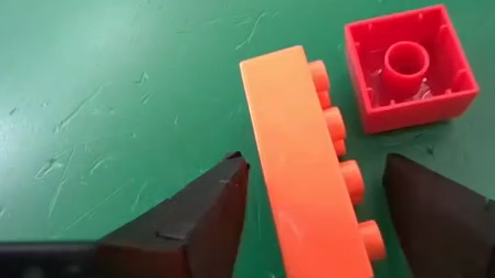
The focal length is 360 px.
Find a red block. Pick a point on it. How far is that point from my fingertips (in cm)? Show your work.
Where the fingertips would meet: at (318, 168), depth ~ 11.0 cm
Red block: at (415, 85), depth ~ 11.2 cm
Ahead = object depth - fingertip depth = 11.2 - 11.0 = 0.2 cm
Right of the fingertips ~ 3.1 cm
Down from the fingertips ~ -2.5 cm
Total distance = sqrt(ahead**2 + right**2 + down**2) = sqrt(0.2**2 + 3.1**2 + (-2.5)**2) = 4.0 cm
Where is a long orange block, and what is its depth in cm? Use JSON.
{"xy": [329, 244], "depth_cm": 9.1}
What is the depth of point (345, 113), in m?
0.14
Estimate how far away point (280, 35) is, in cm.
15.4
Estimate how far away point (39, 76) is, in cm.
16.8
